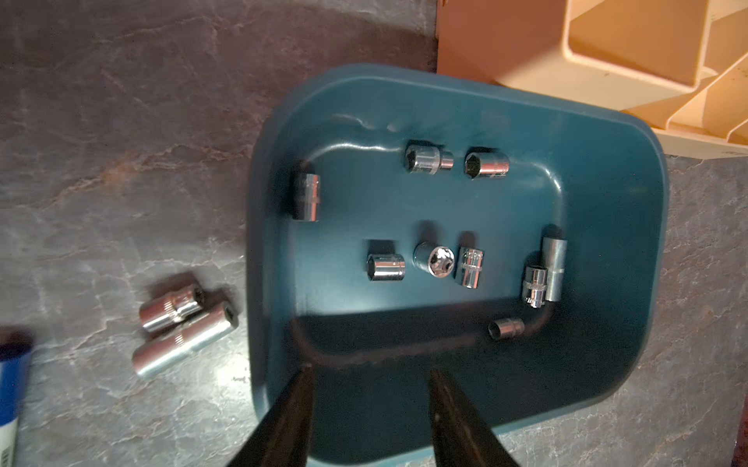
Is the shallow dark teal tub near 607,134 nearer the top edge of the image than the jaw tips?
Yes.
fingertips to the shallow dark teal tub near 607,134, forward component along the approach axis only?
It's 0.102 metres.
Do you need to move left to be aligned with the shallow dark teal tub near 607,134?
No.
